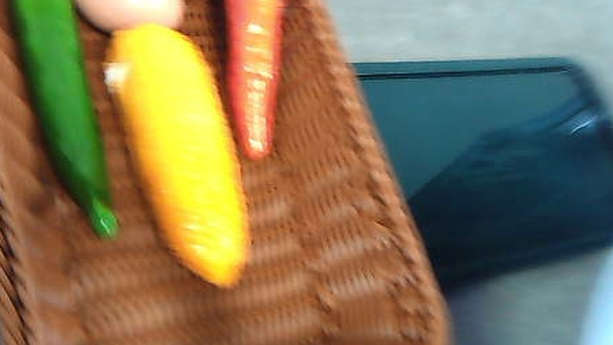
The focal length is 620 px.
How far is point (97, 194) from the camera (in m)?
0.288
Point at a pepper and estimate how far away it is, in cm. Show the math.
Location: (57, 85)
Opposite edges: (30, 95), (87, 82)
Size in pixels = sqrt((87 - 30)**2 + (95 - 82)**2) = 58 px
True size ~ 2.8 cm
Distance = focal length * true size / size in pixels = 620 * 2.8 / 58 = 29.9 cm
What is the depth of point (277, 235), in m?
0.354
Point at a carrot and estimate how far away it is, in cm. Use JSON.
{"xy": [254, 32], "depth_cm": 34.7}
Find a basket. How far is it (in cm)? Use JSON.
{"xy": [387, 332], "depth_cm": 31.9}
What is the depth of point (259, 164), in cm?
36.6
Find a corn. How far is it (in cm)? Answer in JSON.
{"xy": [180, 153], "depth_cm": 29.7}
